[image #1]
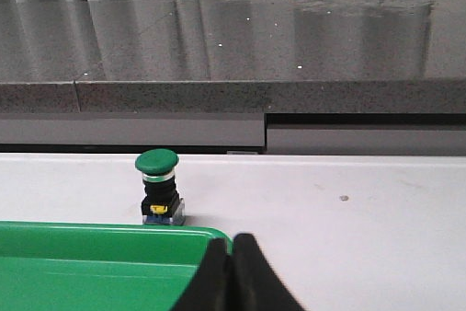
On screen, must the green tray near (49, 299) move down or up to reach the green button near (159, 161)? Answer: up
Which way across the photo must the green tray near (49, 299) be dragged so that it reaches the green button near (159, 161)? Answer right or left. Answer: right
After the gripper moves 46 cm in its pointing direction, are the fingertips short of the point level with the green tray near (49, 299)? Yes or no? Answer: no
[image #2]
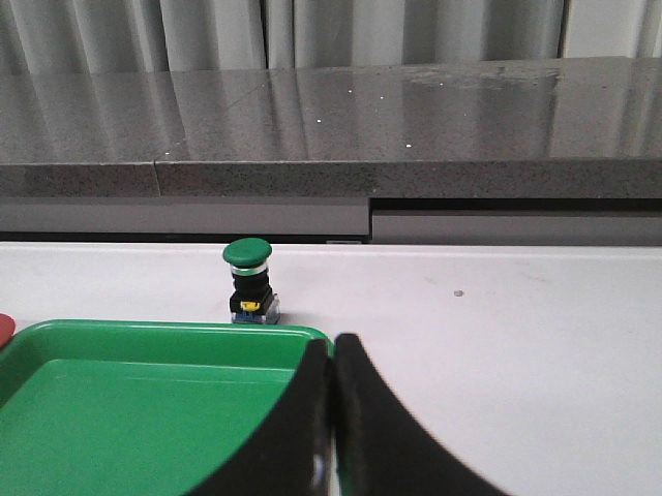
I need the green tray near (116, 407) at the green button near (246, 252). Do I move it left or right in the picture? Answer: right
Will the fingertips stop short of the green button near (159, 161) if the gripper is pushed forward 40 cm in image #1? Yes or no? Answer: no
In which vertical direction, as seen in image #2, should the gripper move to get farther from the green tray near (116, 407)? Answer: up
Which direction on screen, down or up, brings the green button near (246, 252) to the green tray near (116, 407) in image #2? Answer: down
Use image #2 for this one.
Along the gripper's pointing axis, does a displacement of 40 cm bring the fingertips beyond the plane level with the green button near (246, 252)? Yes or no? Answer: yes
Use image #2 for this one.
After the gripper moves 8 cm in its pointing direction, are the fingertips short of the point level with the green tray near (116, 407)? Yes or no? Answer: yes
